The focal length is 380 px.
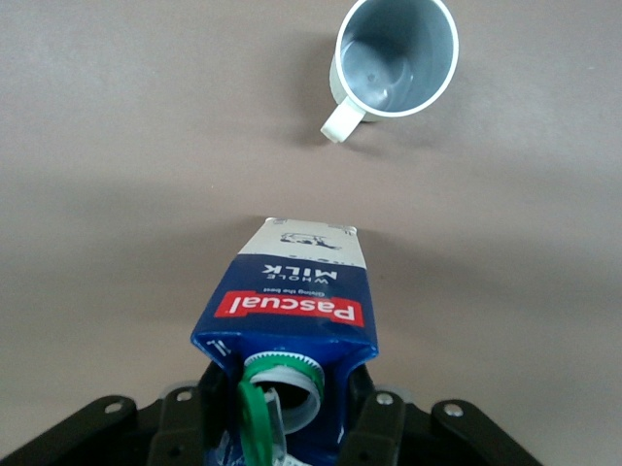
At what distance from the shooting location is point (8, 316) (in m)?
0.379

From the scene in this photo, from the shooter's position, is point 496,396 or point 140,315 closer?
point 140,315

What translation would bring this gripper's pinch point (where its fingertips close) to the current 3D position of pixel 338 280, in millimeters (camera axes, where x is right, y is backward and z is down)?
(23, -24, -41)

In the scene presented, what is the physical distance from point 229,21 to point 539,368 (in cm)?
47.1

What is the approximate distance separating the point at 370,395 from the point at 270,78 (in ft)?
0.974

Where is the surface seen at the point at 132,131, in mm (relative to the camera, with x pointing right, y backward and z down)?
(-166, -344, -97)

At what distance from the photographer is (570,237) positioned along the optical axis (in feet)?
1.245

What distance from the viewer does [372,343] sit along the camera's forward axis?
136 mm

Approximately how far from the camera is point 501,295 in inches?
15.40

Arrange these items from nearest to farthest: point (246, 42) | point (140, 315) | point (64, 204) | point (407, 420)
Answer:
1. point (407, 420)
2. point (246, 42)
3. point (64, 204)
4. point (140, 315)

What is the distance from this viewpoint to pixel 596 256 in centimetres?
38.5

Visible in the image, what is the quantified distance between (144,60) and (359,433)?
13.90 inches

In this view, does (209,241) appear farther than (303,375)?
Yes

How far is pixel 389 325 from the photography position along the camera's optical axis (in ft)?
1.292

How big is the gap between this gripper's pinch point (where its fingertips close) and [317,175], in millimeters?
228

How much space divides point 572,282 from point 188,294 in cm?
39.9

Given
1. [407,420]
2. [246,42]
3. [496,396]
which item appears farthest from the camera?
[496,396]

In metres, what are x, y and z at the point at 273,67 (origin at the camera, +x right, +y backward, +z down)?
(-0.036, -0.335, -0.152)

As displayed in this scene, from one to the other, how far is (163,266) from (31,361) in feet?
0.587

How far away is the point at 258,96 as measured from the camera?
340 millimetres

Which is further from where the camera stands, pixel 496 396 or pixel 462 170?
pixel 496 396

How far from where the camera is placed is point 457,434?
0.098 m

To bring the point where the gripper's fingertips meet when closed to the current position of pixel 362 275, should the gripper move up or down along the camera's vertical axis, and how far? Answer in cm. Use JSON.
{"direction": "up", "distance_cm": 4.2}

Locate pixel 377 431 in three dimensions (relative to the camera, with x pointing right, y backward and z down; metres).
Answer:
(0.016, -0.096, 0.050)

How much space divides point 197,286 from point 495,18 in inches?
14.70

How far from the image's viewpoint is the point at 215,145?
0.349 m

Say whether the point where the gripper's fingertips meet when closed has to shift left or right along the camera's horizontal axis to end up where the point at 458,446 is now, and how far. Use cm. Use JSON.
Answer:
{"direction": "right", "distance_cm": 4.8}
